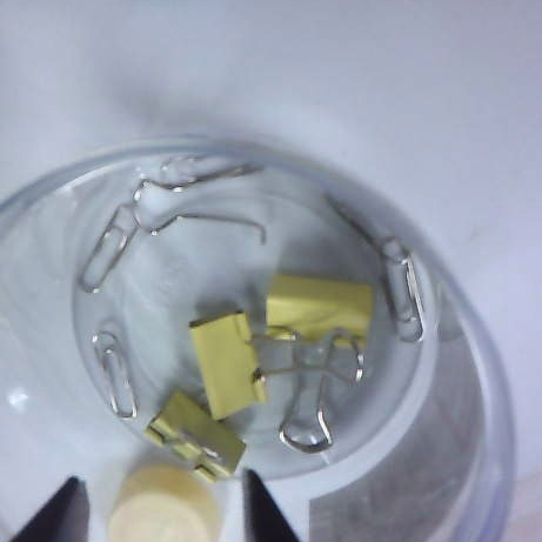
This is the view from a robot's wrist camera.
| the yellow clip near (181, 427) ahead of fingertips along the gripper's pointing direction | 4.3 cm. |
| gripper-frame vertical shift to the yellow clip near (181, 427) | 2.8 cm down. |
